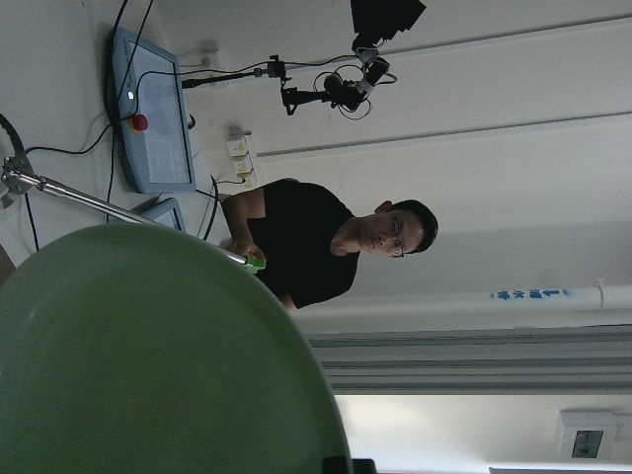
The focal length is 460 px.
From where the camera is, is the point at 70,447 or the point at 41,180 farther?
the point at 41,180

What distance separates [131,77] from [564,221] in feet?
7.59

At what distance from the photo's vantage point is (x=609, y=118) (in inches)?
85.62

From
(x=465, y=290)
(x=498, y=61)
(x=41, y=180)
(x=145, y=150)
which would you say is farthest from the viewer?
(x=465, y=290)

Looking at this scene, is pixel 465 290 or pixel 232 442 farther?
pixel 465 290

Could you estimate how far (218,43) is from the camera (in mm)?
2266

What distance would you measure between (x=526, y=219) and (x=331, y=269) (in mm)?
1366

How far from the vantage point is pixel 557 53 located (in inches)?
81.44

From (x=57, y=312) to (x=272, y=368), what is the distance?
98 mm

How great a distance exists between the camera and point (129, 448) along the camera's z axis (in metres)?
0.20

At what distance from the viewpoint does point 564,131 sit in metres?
2.23

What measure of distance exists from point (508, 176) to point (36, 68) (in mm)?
2211

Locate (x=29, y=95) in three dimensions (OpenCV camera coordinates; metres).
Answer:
(-0.404, -0.203, 0.643)

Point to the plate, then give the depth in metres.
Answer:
(149, 366), 0.208 metres

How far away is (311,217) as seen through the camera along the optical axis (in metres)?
1.59

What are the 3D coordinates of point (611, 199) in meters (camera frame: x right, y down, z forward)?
(1.519, -0.205, 2.357)

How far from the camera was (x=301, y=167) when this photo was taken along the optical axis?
254.3 centimetres

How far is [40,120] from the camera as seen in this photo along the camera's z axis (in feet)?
2.17
